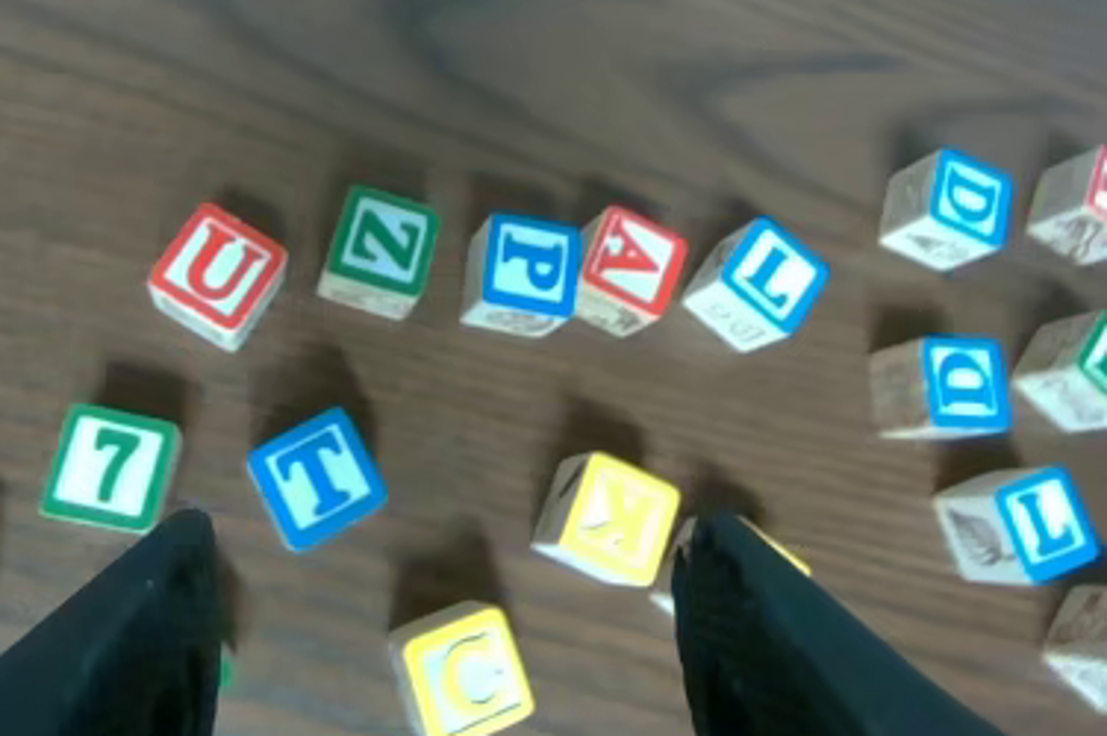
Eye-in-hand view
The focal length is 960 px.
the yellow-faced cube at (607,516) how wide I'd estimate 3.6 cm.
How far apart, point to point, are the yellow-faced cube at (607,516) and the green-lettered block at (119,448)? Close to 13.9 cm.
Please work out how wide the green-lettered block at (119,448) is. The green-lettered block at (119,448): about 3.0 cm.
